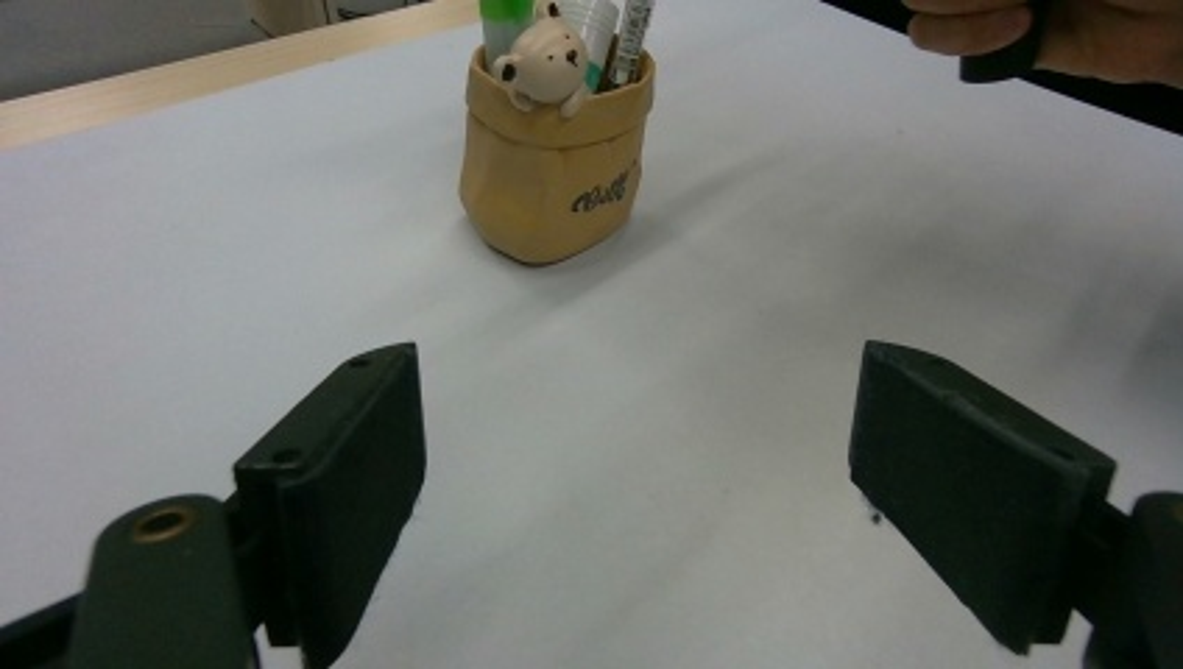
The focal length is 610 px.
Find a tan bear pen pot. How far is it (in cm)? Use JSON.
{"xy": [553, 165], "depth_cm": 23.7}
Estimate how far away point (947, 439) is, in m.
0.079
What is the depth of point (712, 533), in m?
0.198
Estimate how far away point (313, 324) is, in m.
0.241
